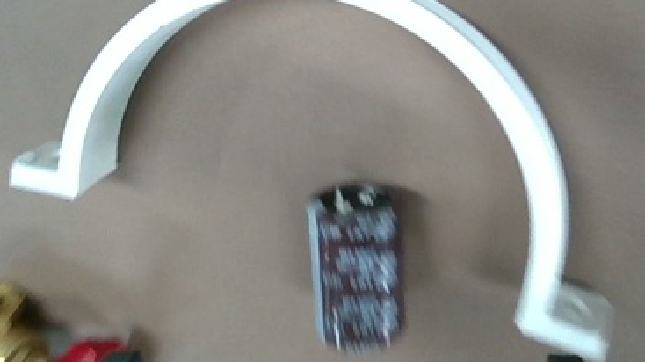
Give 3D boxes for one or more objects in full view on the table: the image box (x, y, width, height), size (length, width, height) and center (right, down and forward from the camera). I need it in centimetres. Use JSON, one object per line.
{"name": "brown cylindrical capacitor", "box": [308, 183, 96, 170], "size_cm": [4.8, 2.7, 2.7], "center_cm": [1.4, 2.6, 22.0]}

